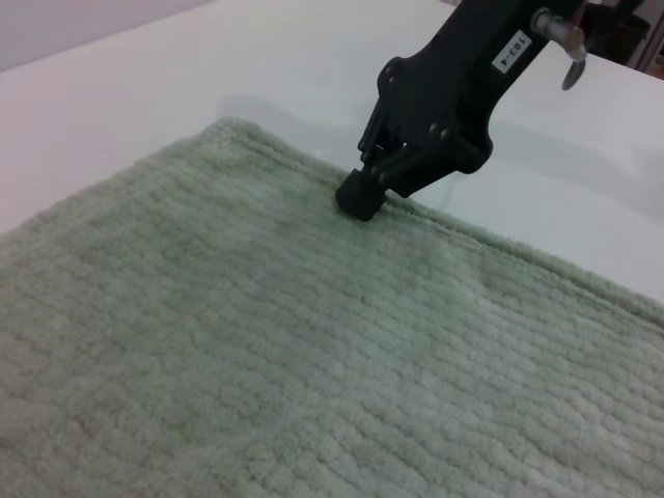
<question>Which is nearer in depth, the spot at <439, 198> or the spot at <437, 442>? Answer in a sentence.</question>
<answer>Of the spot at <439, 198> and the spot at <437, 442>, the lower depth value goes to the spot at <437, 442>.</answer>
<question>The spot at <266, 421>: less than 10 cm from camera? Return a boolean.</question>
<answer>False</answer>
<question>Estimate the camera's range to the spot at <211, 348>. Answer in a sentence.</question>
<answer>Looking through the camera, the spot at <211, 348> is about 24.6 cm away.</answer>
